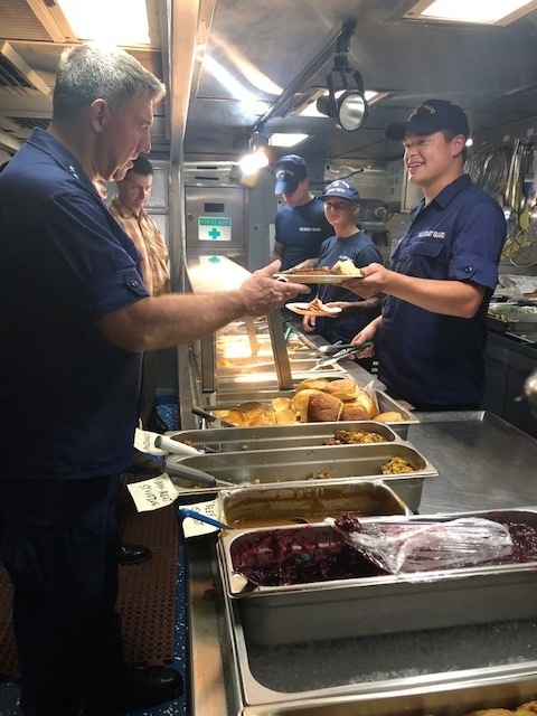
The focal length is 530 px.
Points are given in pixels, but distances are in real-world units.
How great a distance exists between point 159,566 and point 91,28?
8.46 ft

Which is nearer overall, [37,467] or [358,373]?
[37,467]

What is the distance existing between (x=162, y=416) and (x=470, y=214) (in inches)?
143

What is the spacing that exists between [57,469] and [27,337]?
349mm

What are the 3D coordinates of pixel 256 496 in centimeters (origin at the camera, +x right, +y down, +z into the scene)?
(-3, 33, 126)

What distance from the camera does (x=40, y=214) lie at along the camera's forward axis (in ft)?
4.06

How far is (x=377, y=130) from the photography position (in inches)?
199

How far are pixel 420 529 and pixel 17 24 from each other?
2.27 meters

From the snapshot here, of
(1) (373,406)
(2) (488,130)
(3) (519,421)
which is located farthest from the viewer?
(2) (488,130)

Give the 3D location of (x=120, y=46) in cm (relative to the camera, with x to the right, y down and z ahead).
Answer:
(-63, -133, 226)

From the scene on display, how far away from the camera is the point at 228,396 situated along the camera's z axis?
2.12 metres

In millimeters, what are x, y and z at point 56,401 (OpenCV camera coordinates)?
(-548, 111, 1368)

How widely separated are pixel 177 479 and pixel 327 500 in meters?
0.37

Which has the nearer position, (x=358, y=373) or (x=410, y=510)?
(x=410, y=510)

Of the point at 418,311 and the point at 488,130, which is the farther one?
the point at 488,130

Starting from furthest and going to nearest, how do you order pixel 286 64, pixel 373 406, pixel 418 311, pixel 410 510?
pixel 286 64 → pixel 418 311 → pixel 373 406 → pixel 410 510

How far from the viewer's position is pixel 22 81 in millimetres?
2818

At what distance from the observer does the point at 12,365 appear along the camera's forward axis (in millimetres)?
1357

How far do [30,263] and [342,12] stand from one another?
73.9 inches

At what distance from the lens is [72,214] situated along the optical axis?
1244 mm

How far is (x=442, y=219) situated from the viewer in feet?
7.64

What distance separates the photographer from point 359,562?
1.03 m

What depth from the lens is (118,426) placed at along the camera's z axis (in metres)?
1.47
